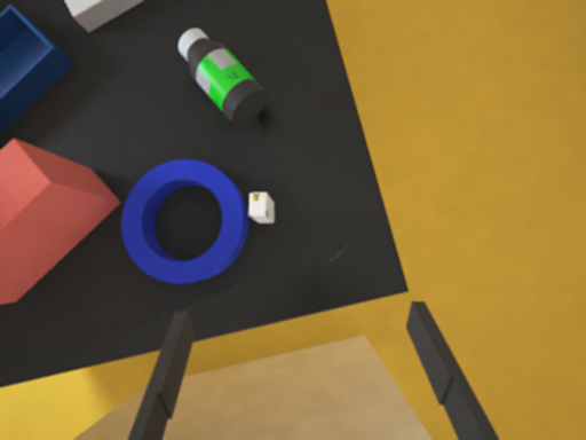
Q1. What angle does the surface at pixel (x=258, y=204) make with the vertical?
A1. Approx. 90°

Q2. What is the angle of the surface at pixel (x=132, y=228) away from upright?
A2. Approx. 90°

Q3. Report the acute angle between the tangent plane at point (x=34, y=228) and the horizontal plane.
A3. Approx. 90°

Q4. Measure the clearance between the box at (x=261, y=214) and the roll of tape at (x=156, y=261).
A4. Approx. 1 centimeter

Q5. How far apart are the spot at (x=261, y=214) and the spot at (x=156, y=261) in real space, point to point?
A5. Approx. 11 centimeters

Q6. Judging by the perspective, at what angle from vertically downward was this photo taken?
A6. Approx. 8°

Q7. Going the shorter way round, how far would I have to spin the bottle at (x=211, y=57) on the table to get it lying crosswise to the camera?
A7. Approx. 50°

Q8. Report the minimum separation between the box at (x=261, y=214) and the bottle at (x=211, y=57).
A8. Approx. 8 centimeters

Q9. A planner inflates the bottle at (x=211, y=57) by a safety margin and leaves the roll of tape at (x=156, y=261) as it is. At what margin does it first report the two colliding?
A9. Approx. 5 centimeters

